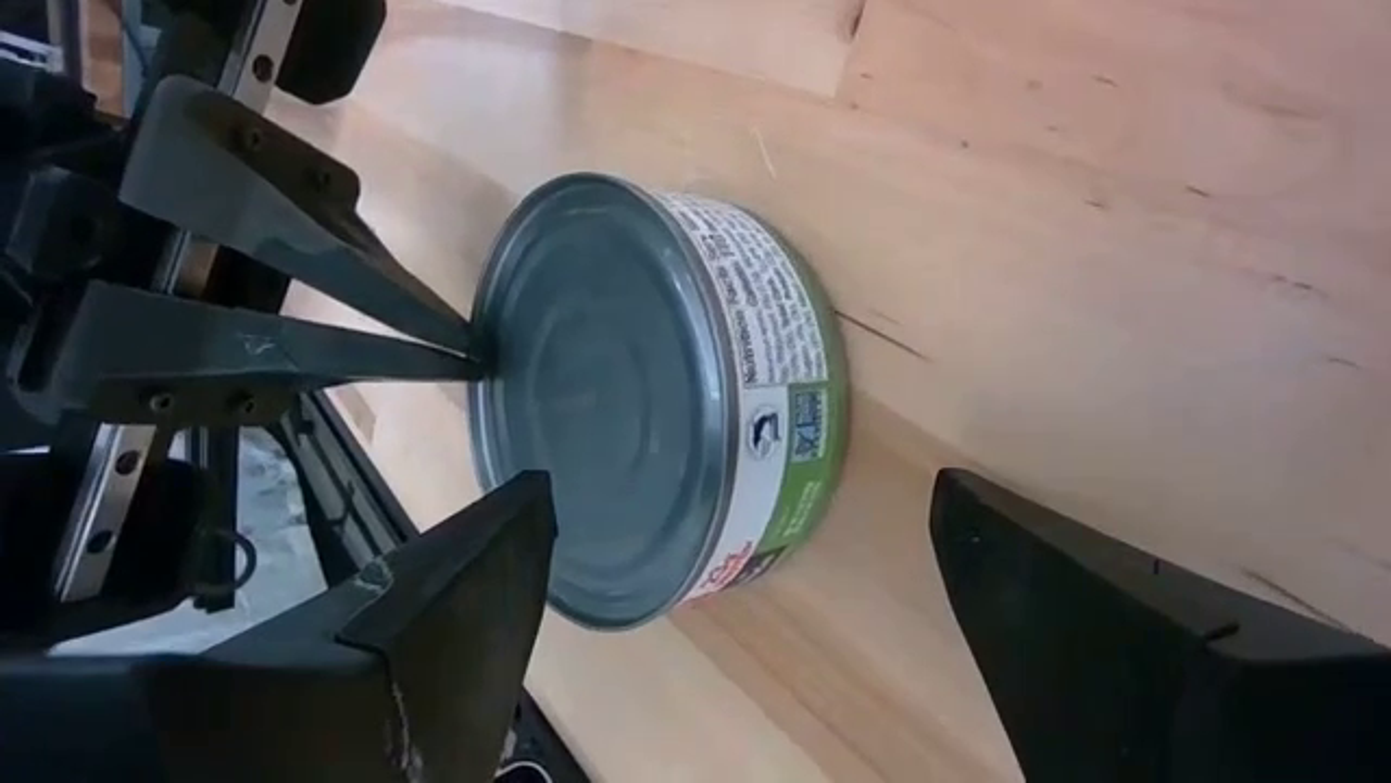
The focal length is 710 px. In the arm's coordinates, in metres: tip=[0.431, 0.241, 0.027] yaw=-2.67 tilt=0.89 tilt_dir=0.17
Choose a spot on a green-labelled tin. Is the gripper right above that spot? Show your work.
Green-labelled tin: at (663, 394)
Going straight down, the gripper lands at: (874, 476)
Error right in the image ≈ -0.018 m
Error up in the image ≈ 0.016 m
Image right, in the arm's axes = (cos(yaw), sin(yaw)) = (cos(-2.67), sin(-2.67)) = (-0.891, -0.454)
Image up, in the arm's axes = (-sin(yaw), cos(yaw)) = (0.454, -0.891)
Move = error right · image right + error up · image up = -0.018 · (-0.891, -0.454) + 0.016 · (0.454, -0.891) = (0.023, -0.006) m
New position = tip + move = (0.431, 0.241) + (0.023, -0.006) = (0.454, 0.235) m
Distance to move = √(0.023² + (-0.006)²) = 0.024 m
Lined up (within 0.02 m)? 0.024 ≥ 0.02, so no
